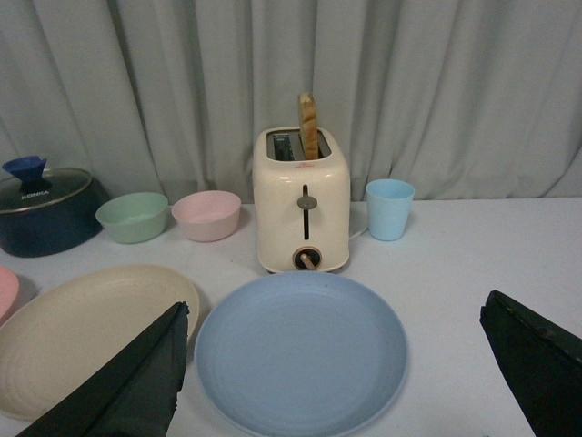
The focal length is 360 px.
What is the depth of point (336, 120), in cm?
60.0
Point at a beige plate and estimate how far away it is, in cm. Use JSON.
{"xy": [75, 327], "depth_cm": 44.2}
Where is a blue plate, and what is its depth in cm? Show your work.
Pixel: (300, 354)
Opposite edges: (195, 354), (406, 354)
Apparent size = 406 - 195 = 211 px
Real size ≈ 22.2 cm
Depth = focal length × real size / apparent size = 360 × 22.2 / 211 = 37.9 cm
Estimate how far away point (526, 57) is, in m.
0.559
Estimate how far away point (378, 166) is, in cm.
66.2
